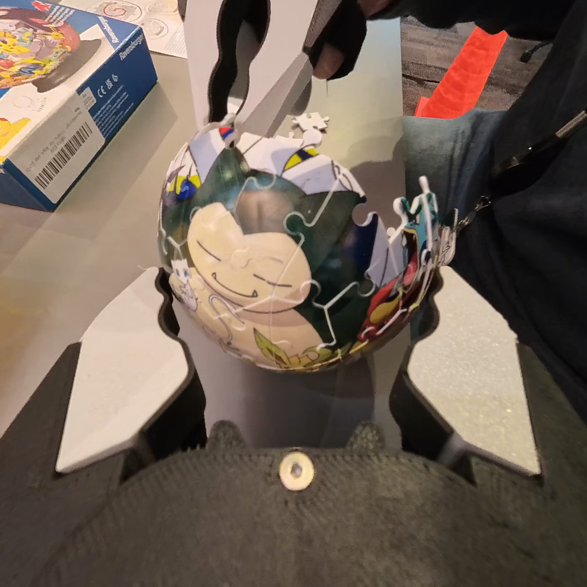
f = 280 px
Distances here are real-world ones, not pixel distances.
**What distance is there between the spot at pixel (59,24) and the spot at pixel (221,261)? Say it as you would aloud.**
Thirty-three centimetres

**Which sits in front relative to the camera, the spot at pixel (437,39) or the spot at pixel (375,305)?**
The spot at pixel (375,305)

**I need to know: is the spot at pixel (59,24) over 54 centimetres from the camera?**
No

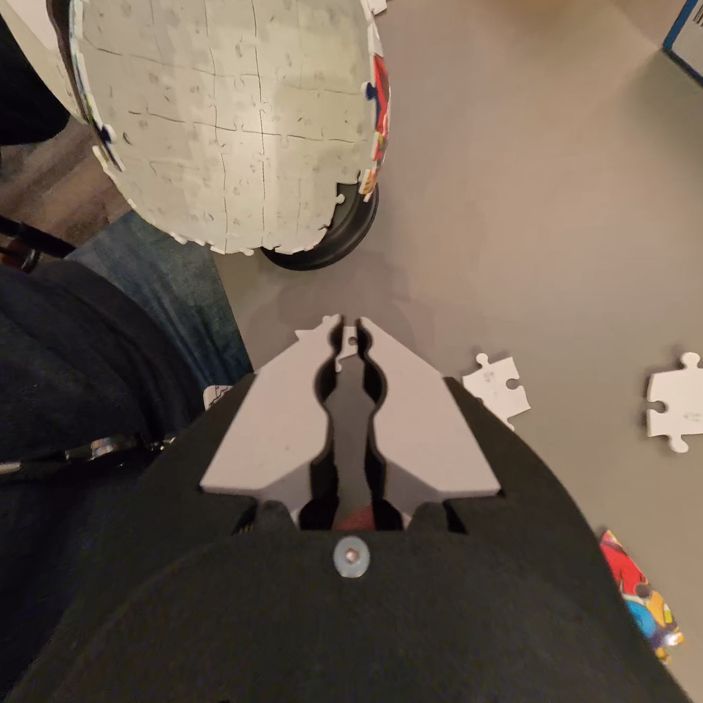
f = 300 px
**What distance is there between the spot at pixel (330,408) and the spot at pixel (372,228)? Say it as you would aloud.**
Twelve centimetres

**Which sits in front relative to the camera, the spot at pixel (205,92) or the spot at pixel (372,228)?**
The spot at pixel (205,92)

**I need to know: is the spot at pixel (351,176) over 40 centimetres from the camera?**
No

